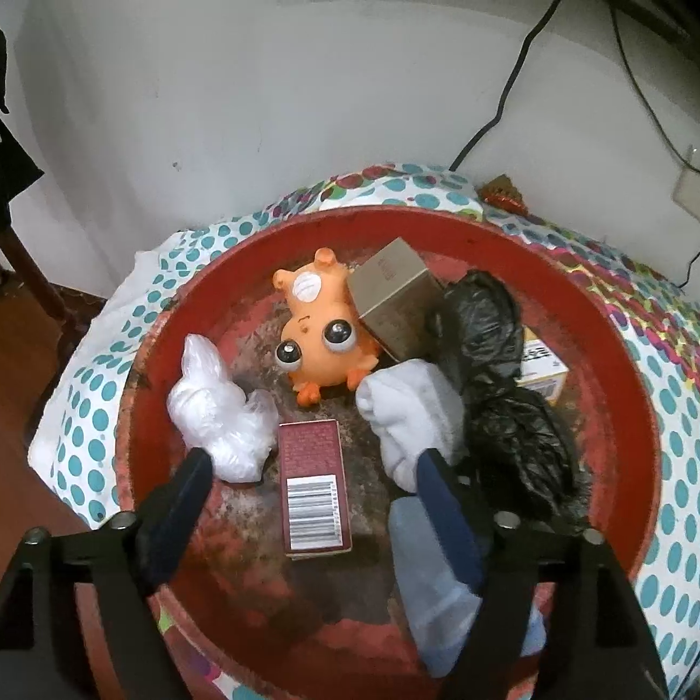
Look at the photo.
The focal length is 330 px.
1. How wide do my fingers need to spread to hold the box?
~0.03 m.
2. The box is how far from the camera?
~0.14 m.
